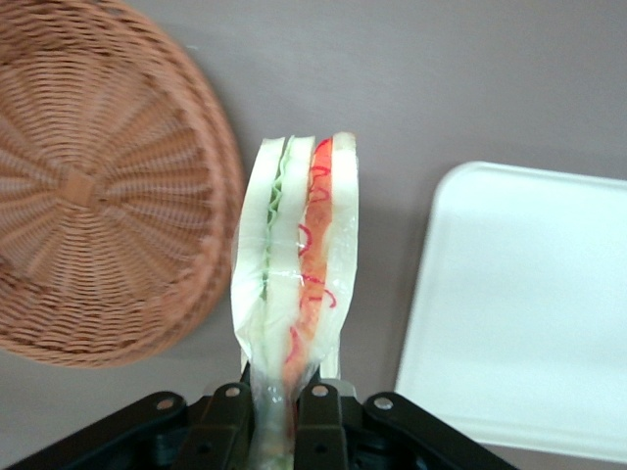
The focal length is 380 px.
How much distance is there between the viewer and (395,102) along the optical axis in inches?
12.13

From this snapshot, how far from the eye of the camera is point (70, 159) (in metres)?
0.316

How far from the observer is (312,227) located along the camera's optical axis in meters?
0.144

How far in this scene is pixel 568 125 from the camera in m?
0.307

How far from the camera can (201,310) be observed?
0.296m

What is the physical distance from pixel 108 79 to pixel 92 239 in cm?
13.5

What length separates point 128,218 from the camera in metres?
0.326

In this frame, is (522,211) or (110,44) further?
(522,211)

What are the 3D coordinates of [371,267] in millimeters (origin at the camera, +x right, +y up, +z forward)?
(50, -25, 343)

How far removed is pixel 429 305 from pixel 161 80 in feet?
0.962

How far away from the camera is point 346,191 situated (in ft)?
0.505

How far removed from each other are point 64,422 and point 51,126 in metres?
0.302

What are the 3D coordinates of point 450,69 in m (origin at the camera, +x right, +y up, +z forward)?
(0.106, 0.136, 0.300)

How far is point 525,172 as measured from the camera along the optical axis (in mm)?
315

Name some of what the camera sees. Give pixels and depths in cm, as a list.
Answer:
- cream tray [529,304]: 34.3 cm
- reddish-brown wicker basket [93,186]: 32.1 cm
- sandwich [297,275]: 13.6 cm

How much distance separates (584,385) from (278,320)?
0.371 meters

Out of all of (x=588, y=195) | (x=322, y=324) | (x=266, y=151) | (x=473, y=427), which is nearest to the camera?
(x=322, y=324)
